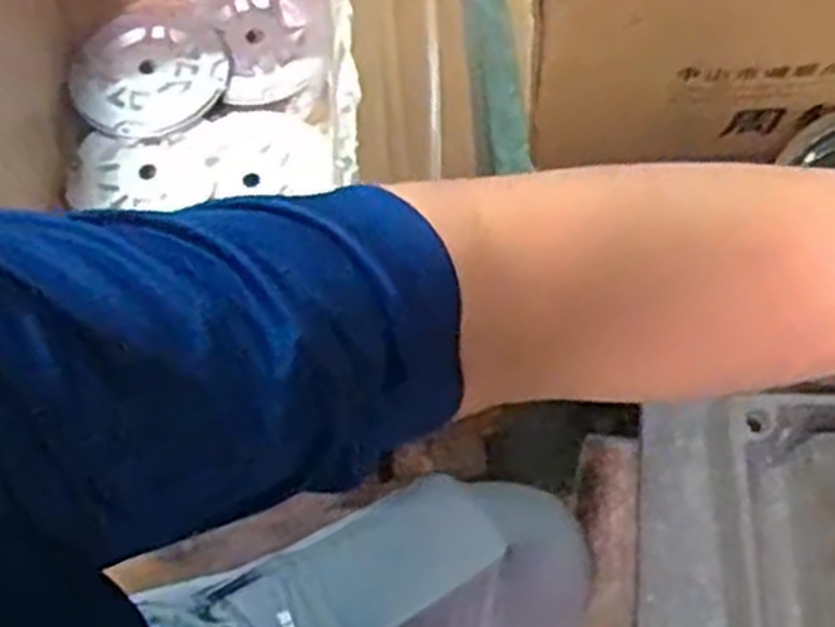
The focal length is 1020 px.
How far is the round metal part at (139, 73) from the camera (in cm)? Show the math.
Edges: (67, 76), (230, 76)
True size ≈ 14.6 cm
Apparent size = 230 − 67 = 163 px
Depth = focal length × true size ÷ apparent size = 1020 × 14.6 ÷ 163 = 91.4 cm
